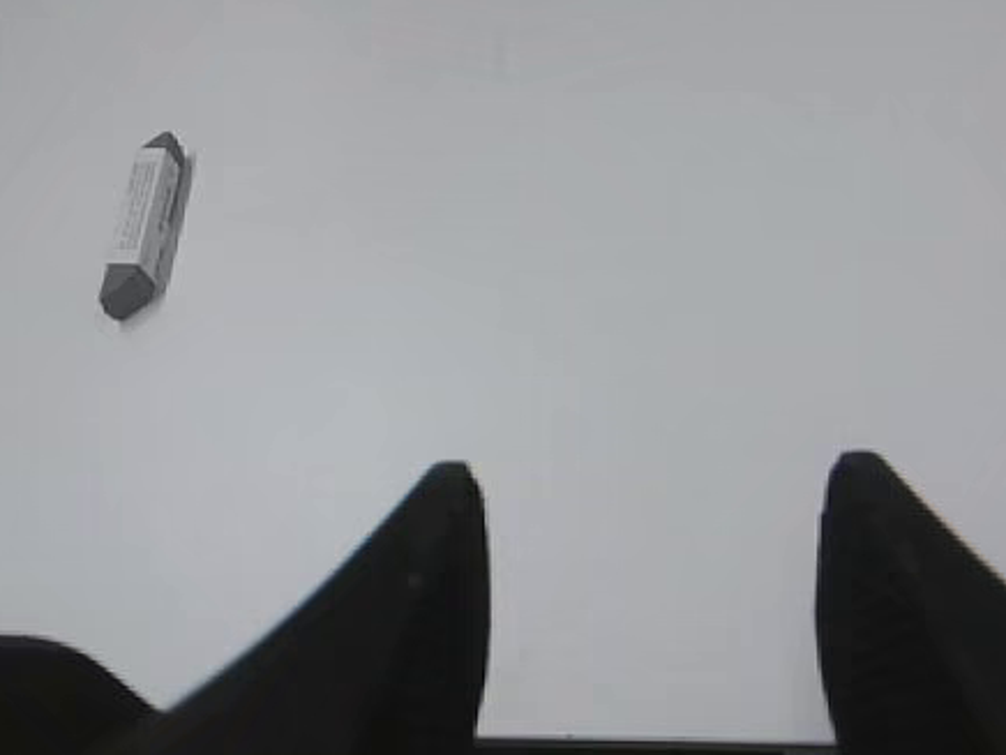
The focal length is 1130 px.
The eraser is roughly 1.8 cm across.
